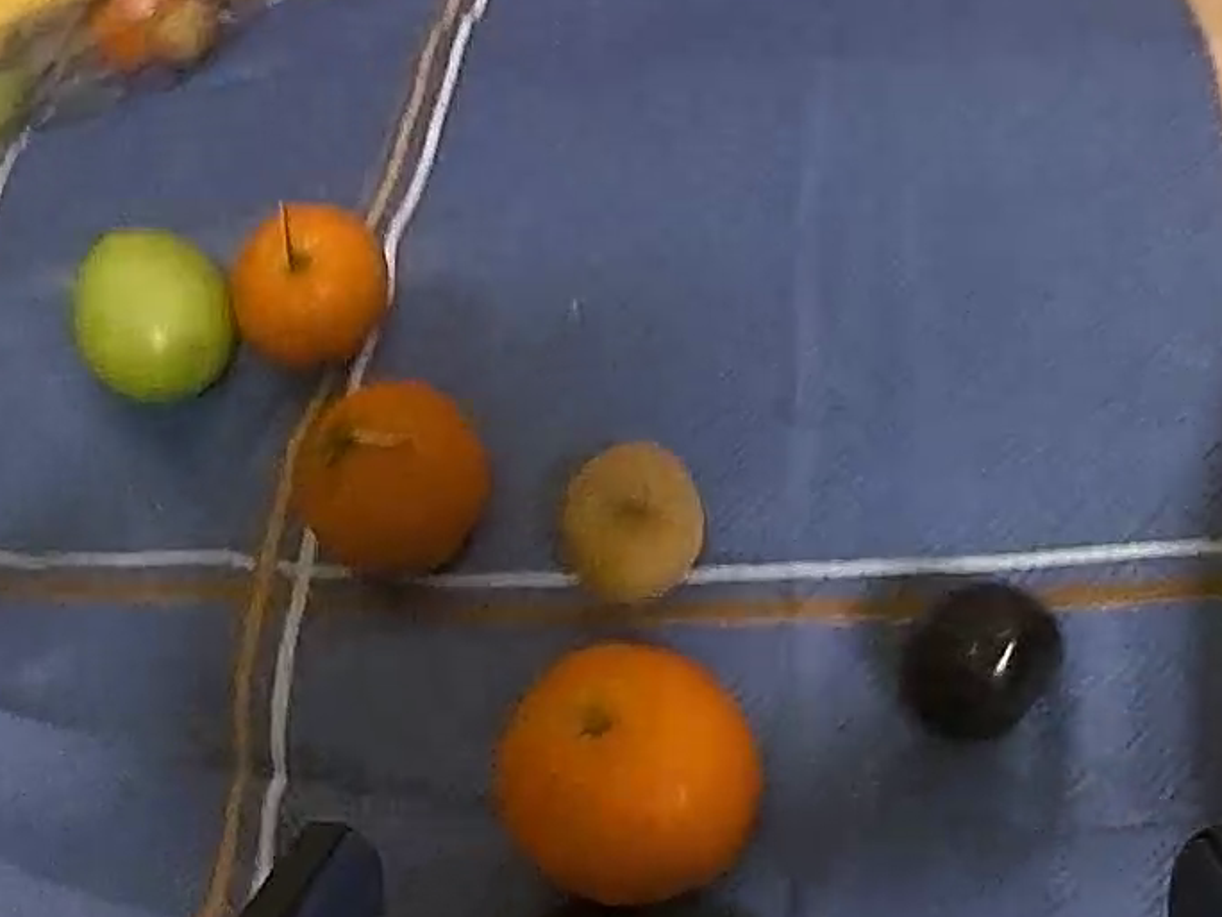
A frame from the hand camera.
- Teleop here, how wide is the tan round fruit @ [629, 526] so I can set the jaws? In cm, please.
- 2.4 cm
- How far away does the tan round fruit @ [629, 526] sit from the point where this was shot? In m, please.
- 0.183 m
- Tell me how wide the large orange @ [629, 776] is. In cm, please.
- 3.8 cm
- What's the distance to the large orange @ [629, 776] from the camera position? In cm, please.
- 15.0 cm
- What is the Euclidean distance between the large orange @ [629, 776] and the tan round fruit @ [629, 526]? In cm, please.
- 4.8 cm
